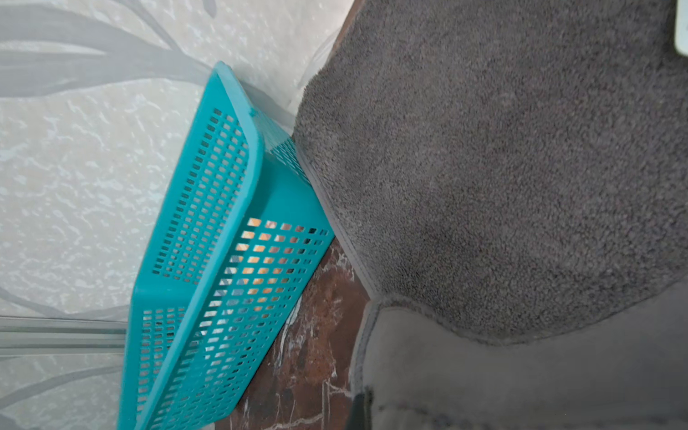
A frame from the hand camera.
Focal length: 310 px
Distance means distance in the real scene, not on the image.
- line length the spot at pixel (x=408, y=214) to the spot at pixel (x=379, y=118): 8.9 centimetres
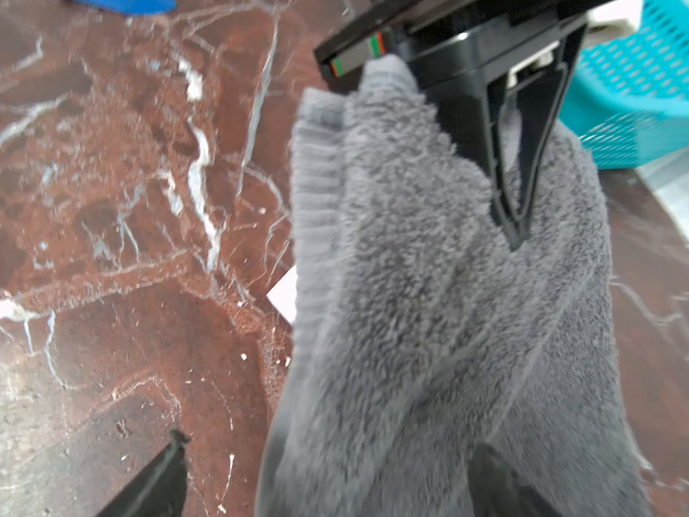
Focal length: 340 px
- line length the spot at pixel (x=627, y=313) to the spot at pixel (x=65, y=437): 40.1 centimetres
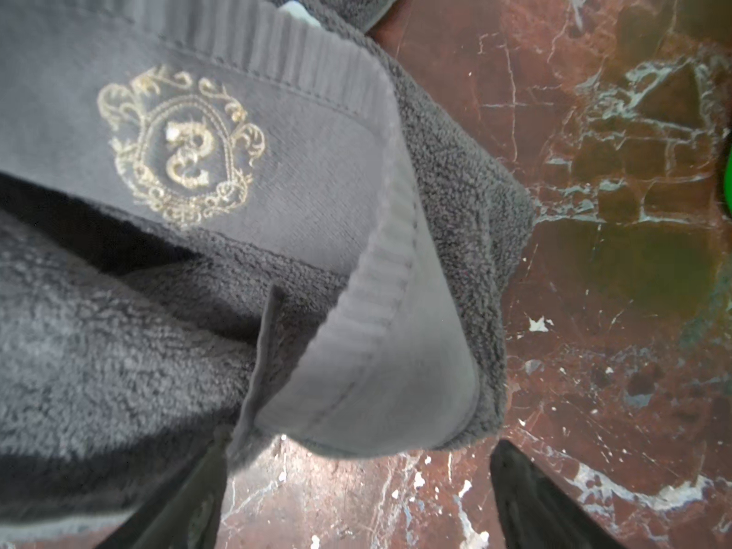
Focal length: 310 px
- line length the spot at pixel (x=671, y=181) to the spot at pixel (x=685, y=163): 1.4 centimetres
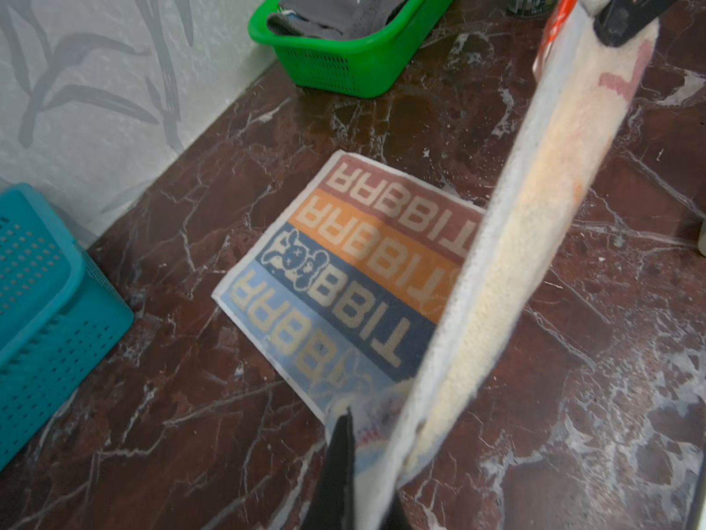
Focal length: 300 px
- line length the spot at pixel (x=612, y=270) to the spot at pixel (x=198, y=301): 44.5 centimetres
